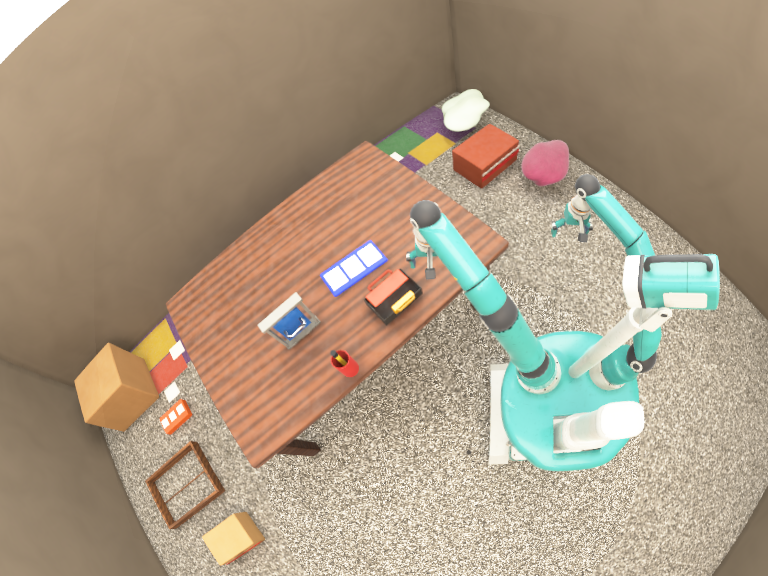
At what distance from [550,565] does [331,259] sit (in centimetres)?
202.1

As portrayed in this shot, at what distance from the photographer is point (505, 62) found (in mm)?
2466

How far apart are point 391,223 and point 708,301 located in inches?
53.54

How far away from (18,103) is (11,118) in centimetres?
8.6

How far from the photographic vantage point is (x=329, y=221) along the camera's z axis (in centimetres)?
176.1

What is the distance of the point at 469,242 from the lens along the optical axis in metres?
1.571

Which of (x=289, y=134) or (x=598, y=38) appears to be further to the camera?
(x=289, y=134)

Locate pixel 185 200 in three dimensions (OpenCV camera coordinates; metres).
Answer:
(-1.323, -0.583, 2.174)

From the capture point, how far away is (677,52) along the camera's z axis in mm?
1301

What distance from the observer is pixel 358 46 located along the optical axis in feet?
7.304

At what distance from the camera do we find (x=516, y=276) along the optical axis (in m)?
2.279

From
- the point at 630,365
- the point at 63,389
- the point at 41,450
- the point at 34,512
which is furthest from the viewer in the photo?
the point at 63,389

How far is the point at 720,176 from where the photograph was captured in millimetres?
1566

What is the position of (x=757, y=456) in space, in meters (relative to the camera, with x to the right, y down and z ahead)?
(2.486, 1.122, 1.360)

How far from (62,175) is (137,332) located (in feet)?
4.894

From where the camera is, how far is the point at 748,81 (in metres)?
1.027

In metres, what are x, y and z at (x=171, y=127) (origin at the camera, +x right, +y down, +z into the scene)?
(-1.244, -0.940, 1.777)

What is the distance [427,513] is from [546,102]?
9.727ft

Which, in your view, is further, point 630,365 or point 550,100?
point 550,100

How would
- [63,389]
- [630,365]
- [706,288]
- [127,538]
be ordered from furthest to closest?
1. [63,389]
2. [127,538]
3. [630,365]
4. [706,288]

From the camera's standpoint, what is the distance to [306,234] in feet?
5.748

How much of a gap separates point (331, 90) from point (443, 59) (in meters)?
1.172

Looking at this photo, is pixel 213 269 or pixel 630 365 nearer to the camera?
pixel 630 365
